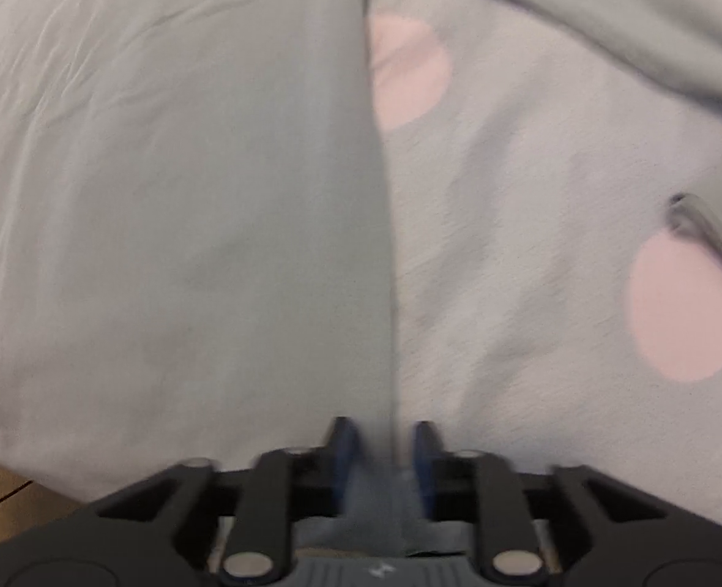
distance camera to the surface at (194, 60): 8 in.
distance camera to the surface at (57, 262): 7 in.
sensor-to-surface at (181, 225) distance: 7 in.
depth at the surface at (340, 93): 7 in.
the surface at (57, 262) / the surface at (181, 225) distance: 3 in.
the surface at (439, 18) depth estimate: 8 in.
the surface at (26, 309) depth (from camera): 7 in.
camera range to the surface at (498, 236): 7 in.
